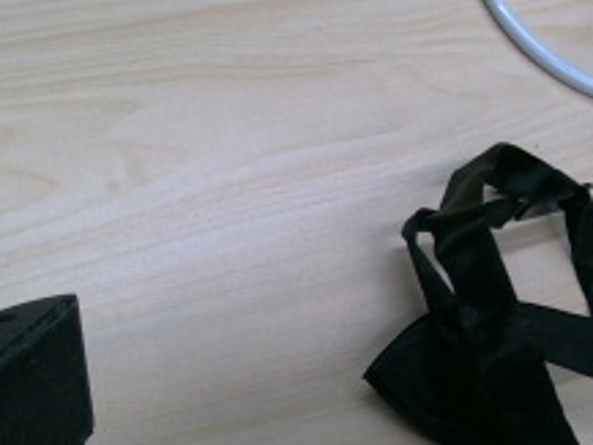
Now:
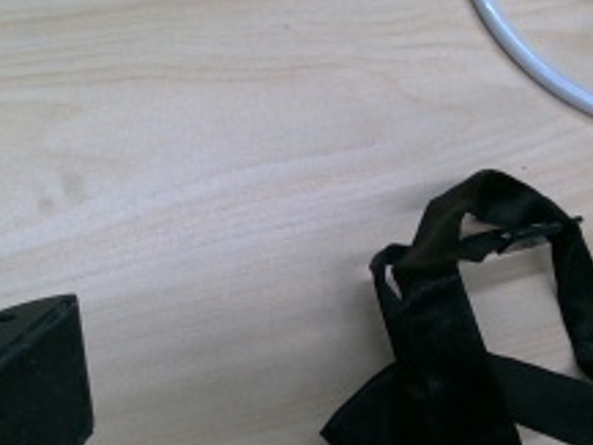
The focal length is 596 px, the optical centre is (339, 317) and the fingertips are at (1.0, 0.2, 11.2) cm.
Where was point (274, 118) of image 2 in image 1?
[311, 108]
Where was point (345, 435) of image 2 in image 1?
[386, 377]
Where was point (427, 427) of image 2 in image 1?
[460, 362]
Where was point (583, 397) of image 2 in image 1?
out of view
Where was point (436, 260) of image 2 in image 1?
[463, 213]
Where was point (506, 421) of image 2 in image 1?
[535, 361]
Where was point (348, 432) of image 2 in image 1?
[389, 374]
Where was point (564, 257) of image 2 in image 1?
[577, 221]
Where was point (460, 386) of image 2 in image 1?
[488, 323]
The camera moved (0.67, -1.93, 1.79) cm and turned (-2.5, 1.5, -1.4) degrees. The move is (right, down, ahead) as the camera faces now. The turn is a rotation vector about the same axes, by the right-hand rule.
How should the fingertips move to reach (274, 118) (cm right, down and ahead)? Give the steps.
Same point in image 1: (311, 108)
Lens distortion: small
With the camera's turn undone = (311, 108) rotated by (2.5, -1.5, 1.4) degrees = (300, 77)
Shift in y = 77 - 118 = -41 px
Pixels from centre = 77 - 317 = -240 px
Depth = (focal length * move down - pixels from centre * move ahead) / shift = (596 * (-1.93) - (-240) * 1.79) / (-41) = (-1150.28 - (-429.6)) / (-41) = -720.68 / (-41) = 17.6 cm
Right of the camera = (x - centre x) * depth / focal length = (274 - 339) * 17.6 / 596 = -1.9 cm
Down from the camera = (y - centre y) * depth / focal length = (118 - 317) * 17.6 / 596 = -5.9 cm
From the fingertips = (right, down, depth) - fingertips = (-1.9, -5.9, 17.6) - (1.0, 0.2, 11.2) = (-2.9, -6.1, 6.4) cm
Is that point where the fingertips would close? no
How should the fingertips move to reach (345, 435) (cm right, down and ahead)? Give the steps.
Same point in image 1: (386, 377)
Lens distortion: small
With the camera's turn undone = (386, 377) rotated by (2.5, -1.5, 1.4) degrees = (369, 352)
Shift in y = 352 - 435 = -83 px
Pixels from centre = 352 - 317 = 35 px
Depth = (focal length * move down - pixels from centre * move ahead) / shift = (596 * (-1.93) - 35 * 1.79) / (-83) = (-1150.28 - 62.65) / (-83) = -1212.93 / (-83) = 14.6 cm
Right of the camera = (x - centre x) * depth / focal length = (345 - 339) * 14.6 / 596 = 0.1 cm
Down from the camera = (y - centre y) * depth / focal length = (435 - 317) * 14.6 / 596 = 2.9 cm
From the fingertips = (right, down, depth) - fingertips = (0.1, 2.9, 14.6) - (1.0, 0.2, 11.2) = (-0.9, 2.7, 3.4) cm
Is that point where the fingertips would close? no
